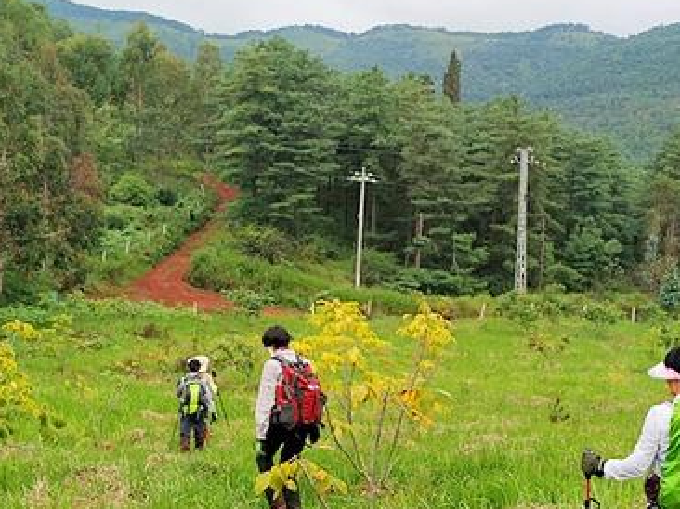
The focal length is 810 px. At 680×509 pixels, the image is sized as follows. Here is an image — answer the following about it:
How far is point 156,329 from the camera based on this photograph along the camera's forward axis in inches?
937

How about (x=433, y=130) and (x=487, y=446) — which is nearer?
(x=487, y=446)

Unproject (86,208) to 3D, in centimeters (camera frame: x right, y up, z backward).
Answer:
(-870, 157, -2953)

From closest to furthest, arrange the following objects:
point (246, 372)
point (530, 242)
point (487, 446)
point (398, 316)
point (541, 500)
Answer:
point (541, 500), point (487, 446), point (246, 372), point (398, 316), point (530, 242)

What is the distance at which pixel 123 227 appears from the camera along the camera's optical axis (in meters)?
46.1

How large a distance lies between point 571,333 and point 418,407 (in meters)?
23.8

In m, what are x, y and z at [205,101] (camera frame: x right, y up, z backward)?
(-10.20, 11.79, -64.50)

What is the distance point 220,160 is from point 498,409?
1512 inches

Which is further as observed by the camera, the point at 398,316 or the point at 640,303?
the point at 640,303

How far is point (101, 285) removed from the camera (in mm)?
34961

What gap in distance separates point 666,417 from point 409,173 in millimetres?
43599

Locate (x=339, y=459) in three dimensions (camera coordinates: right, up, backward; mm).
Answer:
(-1, -2172, -8597)

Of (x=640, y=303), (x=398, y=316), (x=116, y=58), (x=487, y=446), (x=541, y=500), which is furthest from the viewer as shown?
(x=116, y=58)

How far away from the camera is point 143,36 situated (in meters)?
66.8

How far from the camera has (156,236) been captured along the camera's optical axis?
4369 cm

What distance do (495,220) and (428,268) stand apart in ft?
20.4

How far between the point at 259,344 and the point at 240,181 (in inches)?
1191

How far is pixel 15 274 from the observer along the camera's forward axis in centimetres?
2961

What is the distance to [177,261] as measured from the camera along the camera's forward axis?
42.3 m

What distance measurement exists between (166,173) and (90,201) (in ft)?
93.6

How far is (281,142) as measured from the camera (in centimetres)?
4798

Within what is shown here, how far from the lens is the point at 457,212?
4774cm
